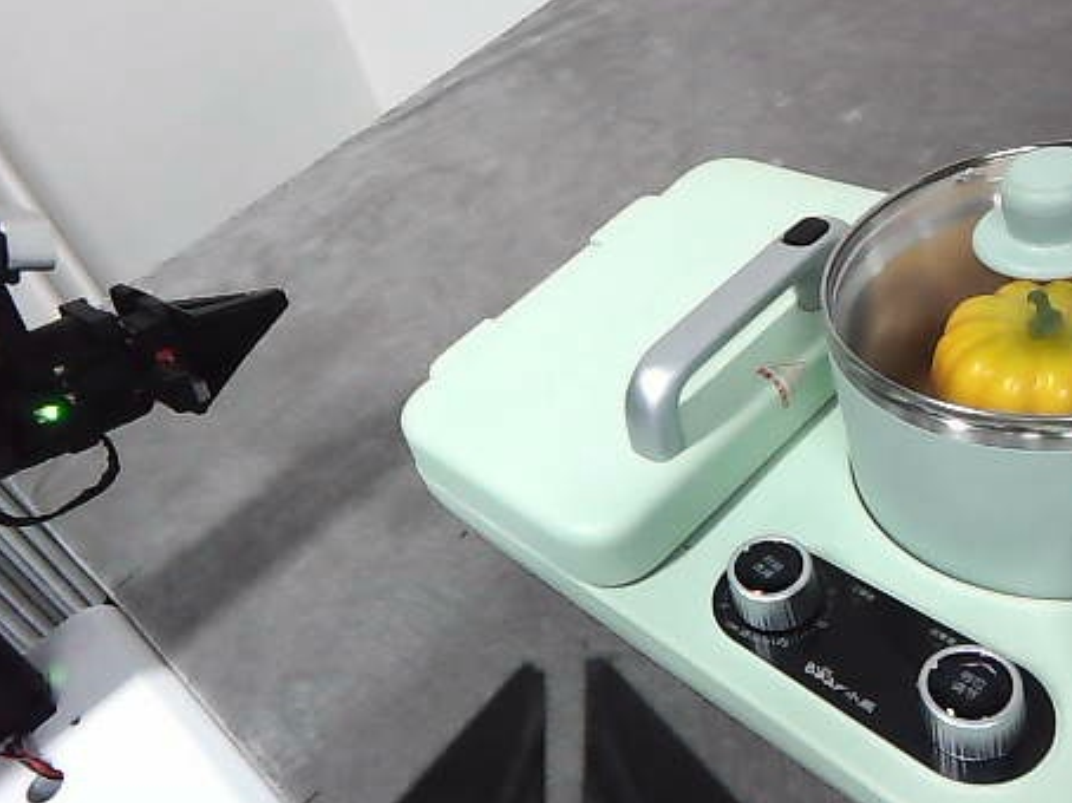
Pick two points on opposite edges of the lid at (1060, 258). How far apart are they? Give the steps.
Actual size ≈ 10.1 cm
Edge pixels: (1060, 145), (1060, 445)
Apparent size = 445 − 145 = 300 px
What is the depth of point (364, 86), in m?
1.677
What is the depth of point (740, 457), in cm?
45.9
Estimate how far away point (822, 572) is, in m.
0.422
